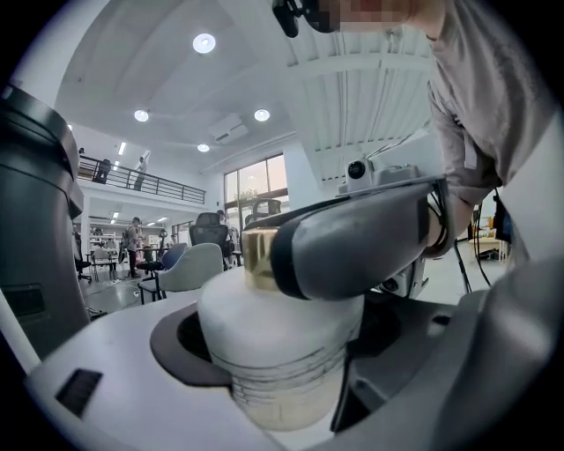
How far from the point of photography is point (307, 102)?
1.40m

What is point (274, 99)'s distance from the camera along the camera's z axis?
3.18 metres

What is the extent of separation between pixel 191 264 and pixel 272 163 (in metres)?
5.29

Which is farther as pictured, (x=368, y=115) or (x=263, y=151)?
(x=263, y=151)

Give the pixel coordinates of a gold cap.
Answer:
[259,261]

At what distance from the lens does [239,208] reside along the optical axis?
578.5 cm

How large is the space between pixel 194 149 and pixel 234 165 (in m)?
1.92

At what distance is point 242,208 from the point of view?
18.939 ft

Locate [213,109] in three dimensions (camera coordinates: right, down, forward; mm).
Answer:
(-2153, -3631, 3165)

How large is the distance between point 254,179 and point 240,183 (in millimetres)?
776

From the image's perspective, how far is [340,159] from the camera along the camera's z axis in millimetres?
2997

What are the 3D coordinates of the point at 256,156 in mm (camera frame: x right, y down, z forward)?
(-1054, -2874, 5231)

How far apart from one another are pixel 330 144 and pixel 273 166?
314.1cm

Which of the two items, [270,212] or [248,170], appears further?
[248,170]

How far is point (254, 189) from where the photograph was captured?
5.52 m

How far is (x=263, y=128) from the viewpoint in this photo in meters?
4.31

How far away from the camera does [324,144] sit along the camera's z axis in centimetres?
239.8

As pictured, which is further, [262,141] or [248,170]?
[248,170]
